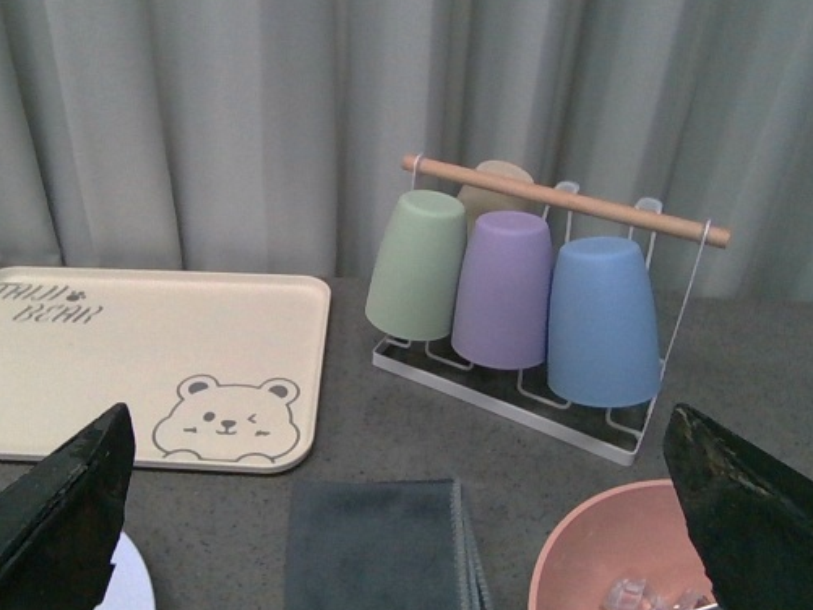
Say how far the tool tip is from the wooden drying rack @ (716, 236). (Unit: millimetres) 420 millimetres
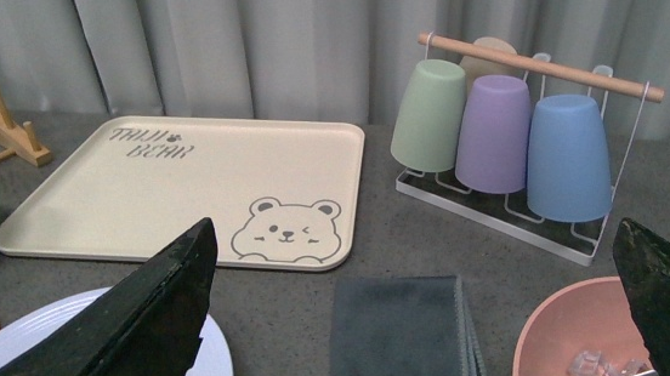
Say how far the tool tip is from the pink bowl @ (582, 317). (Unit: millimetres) 318 millimetres
